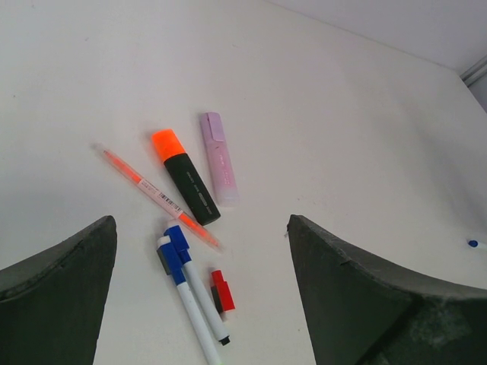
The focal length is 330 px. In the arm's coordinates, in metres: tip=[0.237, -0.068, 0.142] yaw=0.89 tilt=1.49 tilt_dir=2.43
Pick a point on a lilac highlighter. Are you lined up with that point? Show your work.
Lilac highlighter: pixel (226, 194)
Spot straight below the gripper: (139, 299)
Gap right in the image ~ 0.075 m
Gap up in the image ~ 0.111 m
Image right, in the arm's axes = (cos(yaw), sin(yaw)) = (cos(0.89), sin(0.89)) = (0.629, 0.777)
Image up, in the arm's axes = (-sin(yaw), cos(yaw)) = (-0.777, 0.629)
Move = gap right * image right + gap up * image up = 0.075 * (0.629, 0.777) + 0.111 * (-0.777, 0.629) = (-0.039, 0.128) m
New position = tip + move = (0.237, -0.068) + (-0.039, 0.128) = (0.198, 0.060) m
Length of the move = sqrt((-0.039)**2 + 0.128**2) = 0.134 m
Lined up (within 0.02 m)? 0.134 >= 0.02, so no
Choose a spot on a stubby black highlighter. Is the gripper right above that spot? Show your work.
Stubby black highlighter: pixel (175, 159)
Spot straight below the gripper: (139, 299)
Gap right in the image ~ 0.017 m
Gap up in the image ~ 0.132 m
Image right, in the arm's axes = (cos(yaw), sin(yaw)) = (cos(0.89), sin(0.89)) = (0.629, 0.777)
Image up, in the arm's axes = (-sin(yaw), cos(yaw)) = (-0.777, 0.629)
Move = gap right * image right + gap up * image up = 0.017 * (0.629, 0.777) + 0.132 * (-0.777, 0.629) = (-0.092, 0.096) m
New position = tip + move = (0.237, -0.068) + (-0.092, 0.096) = (0.145, 0.028) m
Length of the move = sqrt((-0.092)**2 + 0.096**2) = 0.133 m
Lined up (within 0.02 m)? 0.133 >= 0.02, so no
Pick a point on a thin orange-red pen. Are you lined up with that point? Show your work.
Thin orange-red pen: pixel (123, 167)
Spot straight below the gripper: (139, 299)
Gap right in the image ~ -0.030 m
Gap up in the image ~ 0.117 m
Image right, in the arm's axes = (cos(yaw), sin(yaw)) = (cos(0.89), sin(0.89)) = (0.629, 0.777)
Image up, in the arm's axes = (-sin(yaw), cos(yaw)) = (-0.777, 0.629)
Move = gap right * image right + gap up * image up = -0.030 * (0.629, 0.777) + 0.117 * (-0.777, 0.629) = (-0.110, 0.050) m
New position = tip + move = (0.237, -0.068) + (-0.110, 0.050) = (0.127, -0.018) m
Length of the move = sqrt((-0.110)**2 + 0.050**2) = 0.121 m
Lined up (within 0.02 m)? 0.121 >= 0.02, so no
